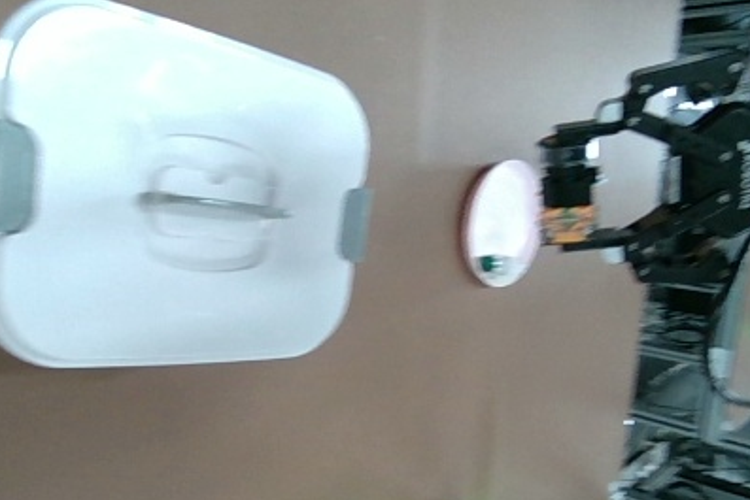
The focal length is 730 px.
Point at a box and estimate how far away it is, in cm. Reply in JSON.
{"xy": [104, 274], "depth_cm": 49.1}
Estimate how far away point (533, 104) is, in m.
1.078
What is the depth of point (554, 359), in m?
1.279
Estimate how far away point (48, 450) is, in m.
0.657
